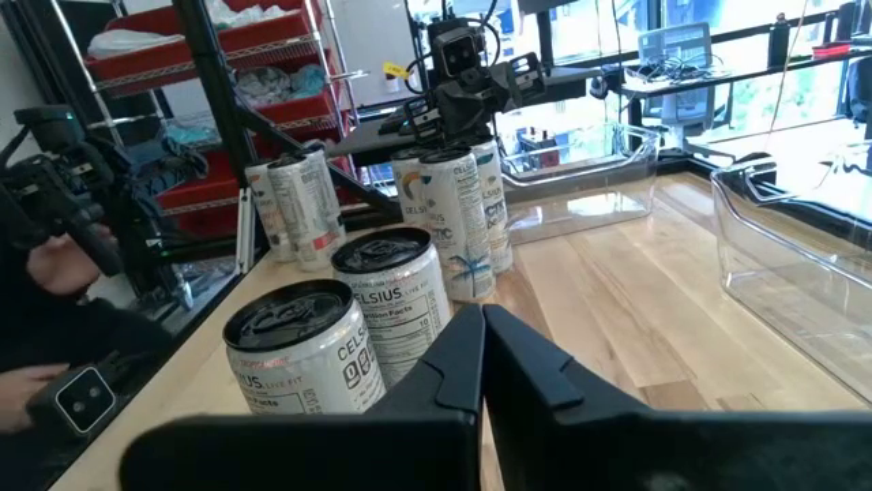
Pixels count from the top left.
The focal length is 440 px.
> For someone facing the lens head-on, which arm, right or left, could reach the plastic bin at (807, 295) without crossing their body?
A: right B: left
B
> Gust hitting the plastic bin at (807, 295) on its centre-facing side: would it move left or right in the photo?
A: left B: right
B
